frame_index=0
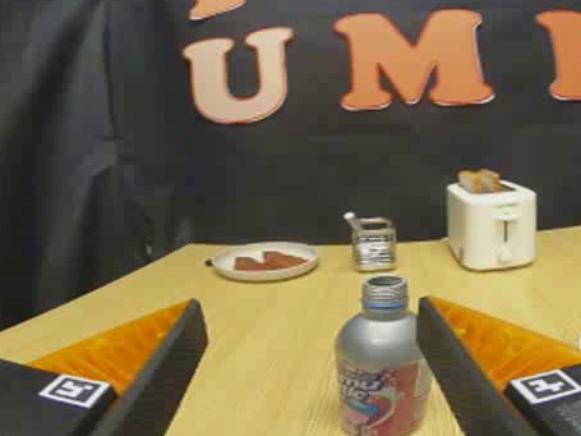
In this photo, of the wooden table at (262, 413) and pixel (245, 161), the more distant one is pixel (245, 161).
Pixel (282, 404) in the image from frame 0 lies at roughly 35 centimeters from the camera.
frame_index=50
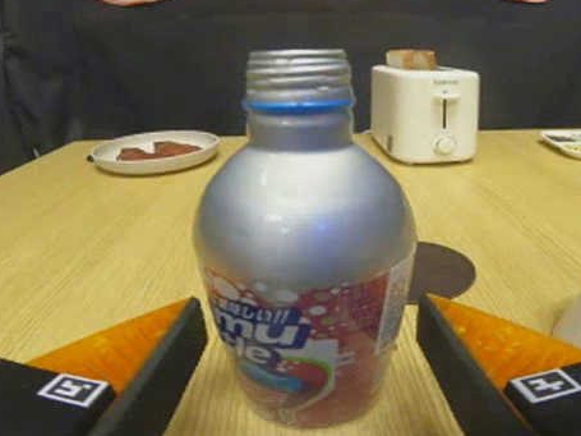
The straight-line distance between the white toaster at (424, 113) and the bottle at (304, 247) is 45 centimeters.
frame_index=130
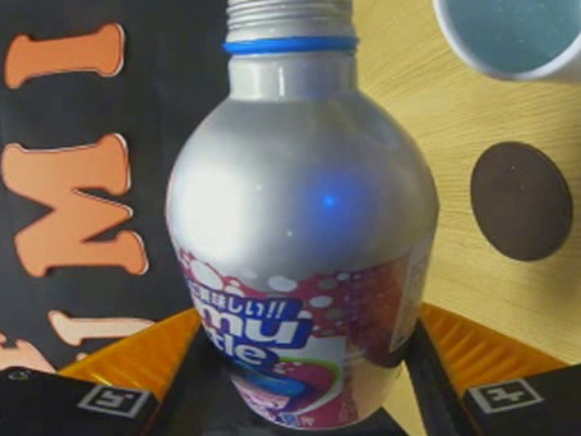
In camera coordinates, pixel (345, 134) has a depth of 8 centimeters.
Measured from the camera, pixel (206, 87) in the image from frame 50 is 74 centimeters away.
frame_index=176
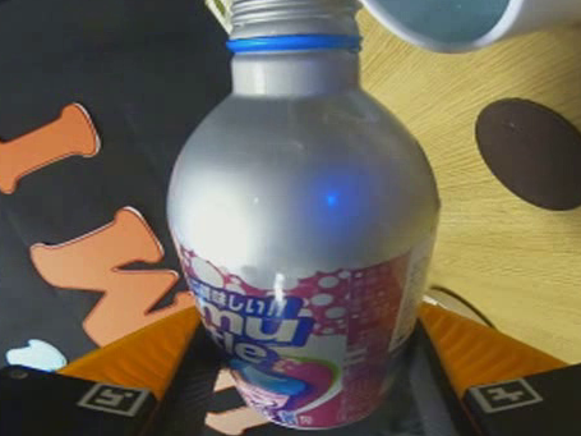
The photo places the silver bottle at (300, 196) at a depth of 8 centimeters.
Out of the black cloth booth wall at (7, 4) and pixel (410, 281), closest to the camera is pixel (410, 281).
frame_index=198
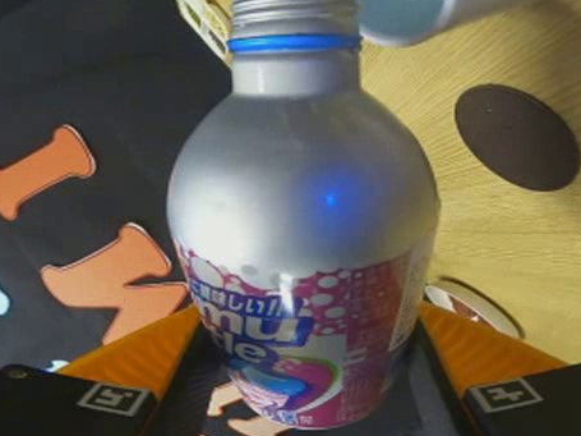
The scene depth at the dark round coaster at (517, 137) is 22 centimeters.
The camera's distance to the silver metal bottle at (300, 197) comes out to 8 centimeters.
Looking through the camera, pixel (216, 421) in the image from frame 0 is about 32 centimeters away.
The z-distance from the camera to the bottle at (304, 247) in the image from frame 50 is 11 centimeters.
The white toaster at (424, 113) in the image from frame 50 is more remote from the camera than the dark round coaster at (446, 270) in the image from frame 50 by 22 centimeters.
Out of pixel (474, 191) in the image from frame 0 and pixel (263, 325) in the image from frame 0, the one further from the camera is pixel (474, 191) in the image from frame 0.
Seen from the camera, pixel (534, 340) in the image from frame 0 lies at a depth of 10 centimeters.
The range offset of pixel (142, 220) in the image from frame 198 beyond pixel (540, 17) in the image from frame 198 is 59 centimeters.
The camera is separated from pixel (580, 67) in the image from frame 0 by 70 centimeters.
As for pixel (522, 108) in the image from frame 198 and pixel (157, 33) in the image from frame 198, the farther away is pixel (157, 33) in the image from frame 198.
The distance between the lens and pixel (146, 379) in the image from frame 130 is 9 centimeters.
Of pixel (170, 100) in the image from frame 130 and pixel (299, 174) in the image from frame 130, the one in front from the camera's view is pixel (299, 174) in the image from frame 130.
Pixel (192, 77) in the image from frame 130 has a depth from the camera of 70 centimeters.
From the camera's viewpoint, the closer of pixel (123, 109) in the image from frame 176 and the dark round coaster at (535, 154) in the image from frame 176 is the dark round coaster at (535, 154) in the image from frame 176.
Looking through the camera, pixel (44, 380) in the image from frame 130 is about 8 centimeters away.
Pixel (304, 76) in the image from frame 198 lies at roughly 8 centimeters from the camera.
